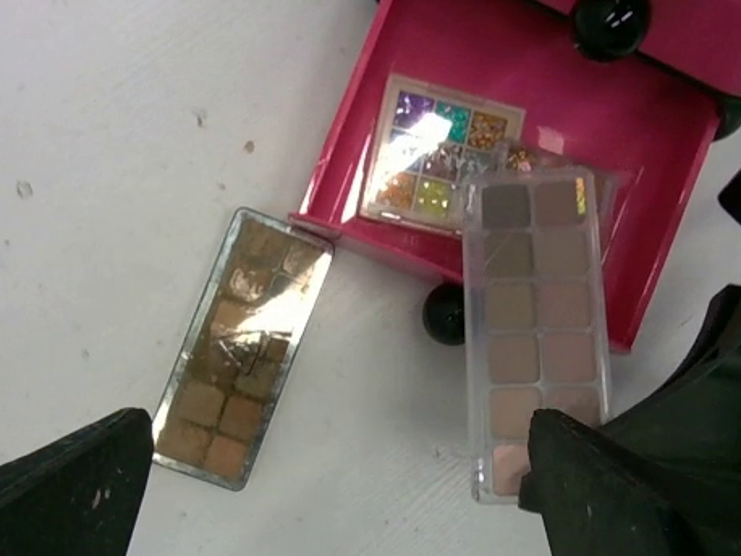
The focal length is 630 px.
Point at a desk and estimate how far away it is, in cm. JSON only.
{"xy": [36, 152], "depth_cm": 29.6}
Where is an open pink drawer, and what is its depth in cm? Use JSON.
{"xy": [657, 152], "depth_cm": 32.2}
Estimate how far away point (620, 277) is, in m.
0.324
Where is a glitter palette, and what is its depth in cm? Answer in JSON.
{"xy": [439, 160], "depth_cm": 31.0}
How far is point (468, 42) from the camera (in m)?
0.314
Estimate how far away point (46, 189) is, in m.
0.297
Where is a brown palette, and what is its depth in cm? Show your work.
Position in the image: (235, 351)
Endpoints: (188, 330), (288, 369)
Size in the image = √((288 - 188)² + (369 - 330)²) = 107 px
Real size ≈ 5.1 cm
Distance from the camera = focal length × real size / size in the image = 630 × 5.1 / 107 = 30.0 cm
